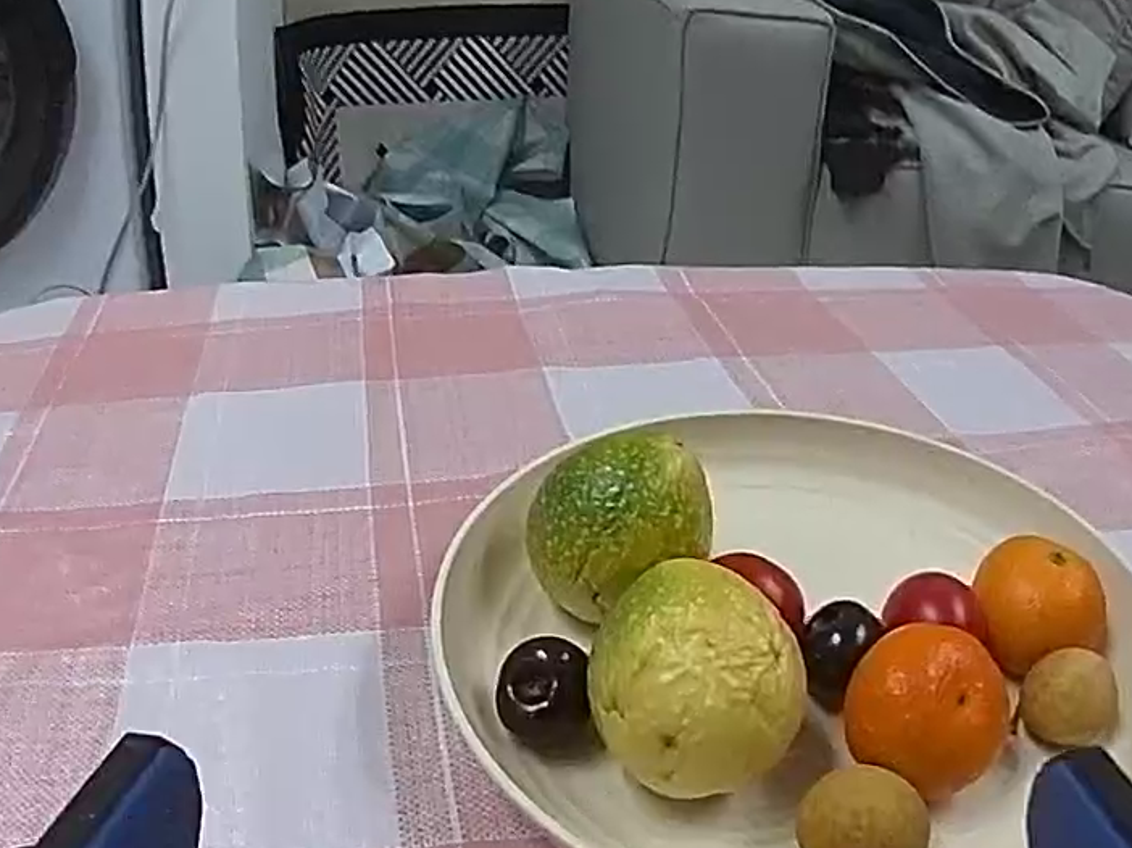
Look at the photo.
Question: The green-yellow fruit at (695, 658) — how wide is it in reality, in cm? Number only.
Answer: 4.5

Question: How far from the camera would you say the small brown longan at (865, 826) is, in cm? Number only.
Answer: 18.4

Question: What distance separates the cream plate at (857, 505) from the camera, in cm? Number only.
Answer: 31.8

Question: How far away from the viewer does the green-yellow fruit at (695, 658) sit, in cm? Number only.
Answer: 19.6

